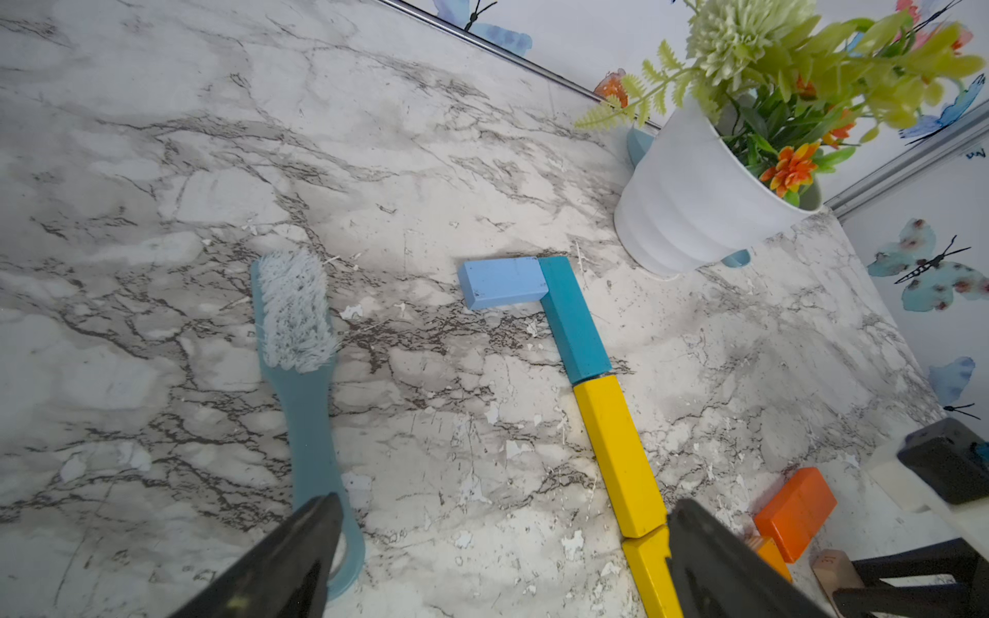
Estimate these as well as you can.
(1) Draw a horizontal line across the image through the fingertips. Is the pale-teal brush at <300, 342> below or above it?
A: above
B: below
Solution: A
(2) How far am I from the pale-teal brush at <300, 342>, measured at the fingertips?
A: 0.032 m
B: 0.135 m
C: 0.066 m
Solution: B
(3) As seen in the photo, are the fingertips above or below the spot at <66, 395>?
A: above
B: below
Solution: B
